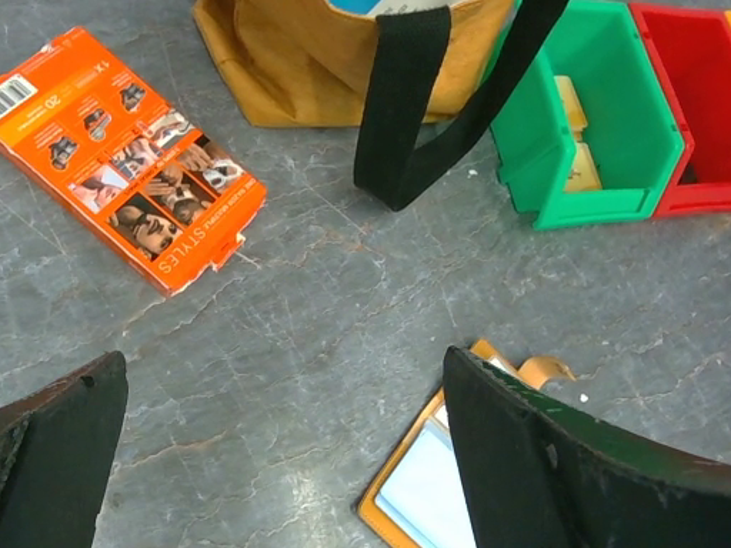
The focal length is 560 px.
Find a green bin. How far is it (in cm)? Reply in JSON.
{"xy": [594, 47], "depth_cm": 49.1}
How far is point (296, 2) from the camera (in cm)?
28.5
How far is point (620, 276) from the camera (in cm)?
48.6
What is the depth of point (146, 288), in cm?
36.8
